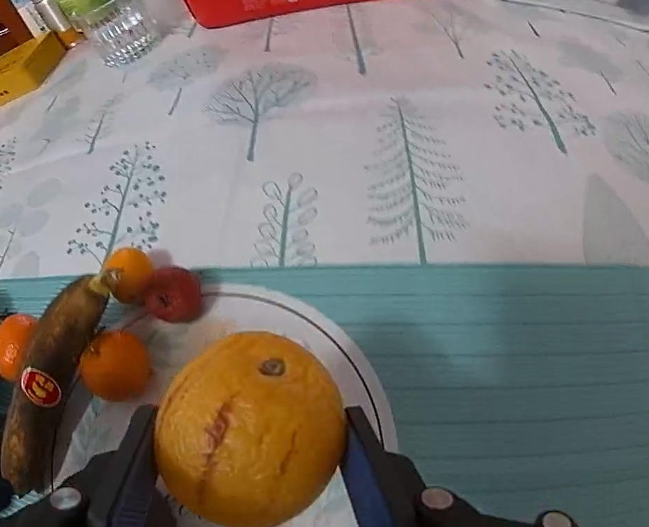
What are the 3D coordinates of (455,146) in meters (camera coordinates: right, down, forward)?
(0.091, -0.080, 0.274)

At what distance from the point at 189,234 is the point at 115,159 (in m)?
0.130

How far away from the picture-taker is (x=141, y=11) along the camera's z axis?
40.2cm

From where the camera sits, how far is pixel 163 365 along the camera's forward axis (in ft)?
0.730

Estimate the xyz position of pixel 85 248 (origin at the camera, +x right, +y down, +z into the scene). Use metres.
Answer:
(-0.174, -0.014, 0.279)

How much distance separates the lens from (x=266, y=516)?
0.092 m

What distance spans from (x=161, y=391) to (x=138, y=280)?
2.59 inches

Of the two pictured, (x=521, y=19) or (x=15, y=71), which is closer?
(x=521, y=19)

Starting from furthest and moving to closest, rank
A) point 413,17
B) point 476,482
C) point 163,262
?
point 413,17
point 163,262
point 476,482

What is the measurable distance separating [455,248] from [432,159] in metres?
0.069

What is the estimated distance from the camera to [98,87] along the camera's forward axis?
0.411 meters

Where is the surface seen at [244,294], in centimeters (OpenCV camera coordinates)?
(-4.6, 1.7, 23.9)

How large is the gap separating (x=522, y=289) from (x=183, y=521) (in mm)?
215

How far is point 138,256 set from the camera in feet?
0.771

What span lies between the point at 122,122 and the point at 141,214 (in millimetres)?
134

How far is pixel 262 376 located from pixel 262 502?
3.1cm

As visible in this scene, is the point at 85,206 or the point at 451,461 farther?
the point at 85,206

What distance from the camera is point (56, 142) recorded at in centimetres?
36.9

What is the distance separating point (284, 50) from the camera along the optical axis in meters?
0.370

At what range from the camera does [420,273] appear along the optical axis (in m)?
0.229

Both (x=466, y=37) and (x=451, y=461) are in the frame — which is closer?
(x=451, y=461)

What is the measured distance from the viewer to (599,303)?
20.3 cm

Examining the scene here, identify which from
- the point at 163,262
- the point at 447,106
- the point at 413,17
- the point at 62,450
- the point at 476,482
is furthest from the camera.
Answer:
the point at 413,17
